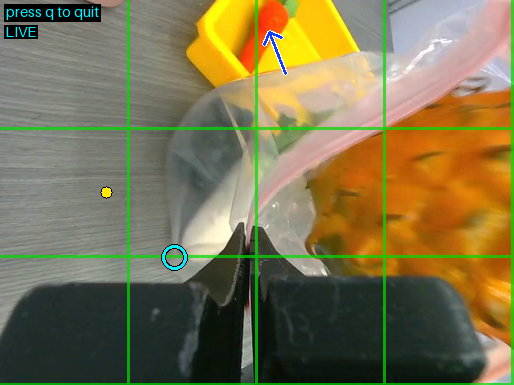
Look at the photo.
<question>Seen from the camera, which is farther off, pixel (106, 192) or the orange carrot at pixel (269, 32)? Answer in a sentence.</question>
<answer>I think the orange carrot at pixel (269, 32).</answer>
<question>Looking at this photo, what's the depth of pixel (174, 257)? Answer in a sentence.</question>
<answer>It's about 12.5 inches away.</answer>
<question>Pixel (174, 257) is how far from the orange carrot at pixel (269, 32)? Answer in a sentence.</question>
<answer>I'd say 11.8 inches.</answer>
